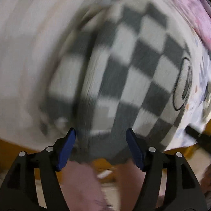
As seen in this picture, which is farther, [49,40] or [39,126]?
[39,126]

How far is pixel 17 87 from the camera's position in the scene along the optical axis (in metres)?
0.15

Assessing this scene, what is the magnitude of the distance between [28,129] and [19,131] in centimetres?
3.3

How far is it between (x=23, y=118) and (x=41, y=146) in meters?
0.09

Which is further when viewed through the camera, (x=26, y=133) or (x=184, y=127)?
(x=184, y=127)

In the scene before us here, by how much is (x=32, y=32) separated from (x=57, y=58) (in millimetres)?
98

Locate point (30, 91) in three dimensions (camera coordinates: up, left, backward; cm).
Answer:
(3.1, 16.1, -16.8)

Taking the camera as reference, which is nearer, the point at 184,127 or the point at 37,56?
the point at 37,56

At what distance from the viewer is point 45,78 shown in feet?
0.57

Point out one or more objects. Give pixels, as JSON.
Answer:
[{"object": "white bed blanket", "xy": [11, 65]}, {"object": "pink quilt", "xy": [206, 24]}, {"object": "grey-and-white checkered fleece garment", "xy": [125, 73]}]

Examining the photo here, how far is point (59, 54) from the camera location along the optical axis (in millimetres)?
168

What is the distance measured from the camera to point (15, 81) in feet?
0.48

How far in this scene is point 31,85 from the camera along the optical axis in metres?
0.17

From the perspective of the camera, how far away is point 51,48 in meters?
0.16

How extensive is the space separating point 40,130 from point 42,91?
9.3 centimetres

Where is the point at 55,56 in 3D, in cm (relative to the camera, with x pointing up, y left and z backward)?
(10.0, 10.1, -16.8)

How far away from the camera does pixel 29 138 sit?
189mm

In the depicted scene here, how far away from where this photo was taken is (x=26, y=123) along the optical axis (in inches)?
7.07
